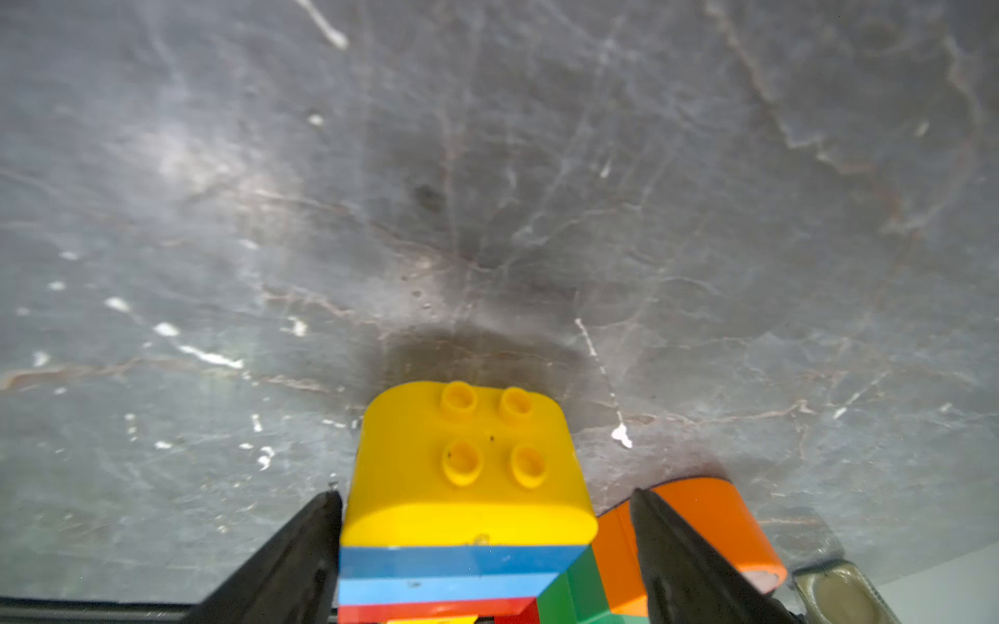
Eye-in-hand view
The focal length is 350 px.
nearer the camera, the orange dome @ (714,518) or the yellow dome @ (465,459):
The yellow dome
the yellow dome @ (465,459) size along longest axis:
5.5 cm
